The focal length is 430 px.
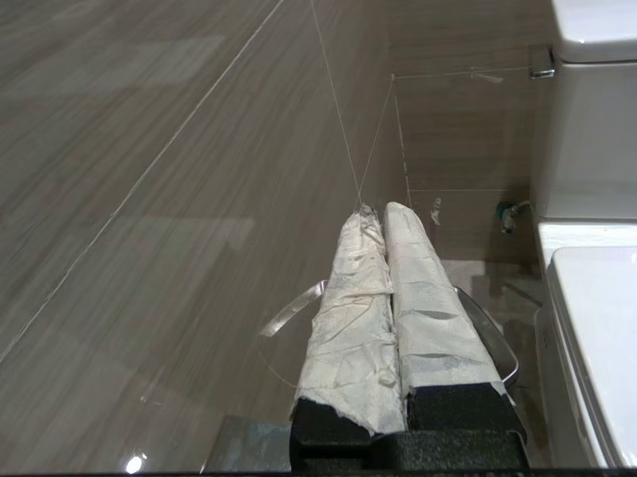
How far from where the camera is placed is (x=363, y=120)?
29.53 inches

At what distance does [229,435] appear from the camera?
1.062ft

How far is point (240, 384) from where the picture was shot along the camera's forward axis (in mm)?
347

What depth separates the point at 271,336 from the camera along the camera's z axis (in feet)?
1.317

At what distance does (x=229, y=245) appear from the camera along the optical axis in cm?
33.4

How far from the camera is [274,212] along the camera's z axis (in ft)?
1.351

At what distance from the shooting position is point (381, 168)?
2.903ft

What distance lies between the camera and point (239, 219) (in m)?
0.351
